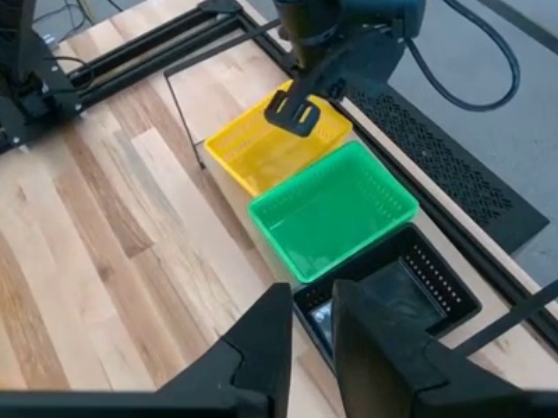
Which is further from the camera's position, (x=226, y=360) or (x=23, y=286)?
(x=23, y=286)

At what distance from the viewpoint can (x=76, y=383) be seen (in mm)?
533

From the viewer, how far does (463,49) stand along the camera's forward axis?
6.217ft

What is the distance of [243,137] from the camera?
0.604 m

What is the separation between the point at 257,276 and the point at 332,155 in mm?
183

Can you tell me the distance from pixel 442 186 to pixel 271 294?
917 mm

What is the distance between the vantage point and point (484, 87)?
1788 mm

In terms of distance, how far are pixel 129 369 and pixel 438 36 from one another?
188.6cm

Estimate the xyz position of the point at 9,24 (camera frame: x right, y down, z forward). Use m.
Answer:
(-0.339, -0.232, 0.562)

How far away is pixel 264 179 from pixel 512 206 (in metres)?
0.567

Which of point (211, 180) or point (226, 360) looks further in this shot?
point (211, 180)

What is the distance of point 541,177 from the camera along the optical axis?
157.8 cm

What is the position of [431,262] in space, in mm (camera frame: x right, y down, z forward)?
(159, 56, 475)

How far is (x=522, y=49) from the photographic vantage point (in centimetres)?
187.0

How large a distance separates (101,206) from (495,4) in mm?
2019

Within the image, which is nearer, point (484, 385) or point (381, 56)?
point (484, 385)

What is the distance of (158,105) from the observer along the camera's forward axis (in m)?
0.739

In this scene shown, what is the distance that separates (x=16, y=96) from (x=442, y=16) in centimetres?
185.2

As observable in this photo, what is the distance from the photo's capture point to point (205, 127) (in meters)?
0.708

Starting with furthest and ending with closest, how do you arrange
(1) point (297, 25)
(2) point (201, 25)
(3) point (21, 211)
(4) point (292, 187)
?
(2) point (201, 25) → (3) point (21, 211) → (4) point (292, 187) → (1) point (297, 25)

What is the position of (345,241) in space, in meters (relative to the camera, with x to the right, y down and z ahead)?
(0.078, 0.039, 0.535)

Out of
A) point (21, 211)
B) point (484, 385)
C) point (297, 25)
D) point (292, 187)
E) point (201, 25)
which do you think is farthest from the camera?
point (201, 25)

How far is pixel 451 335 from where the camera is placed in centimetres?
47.9
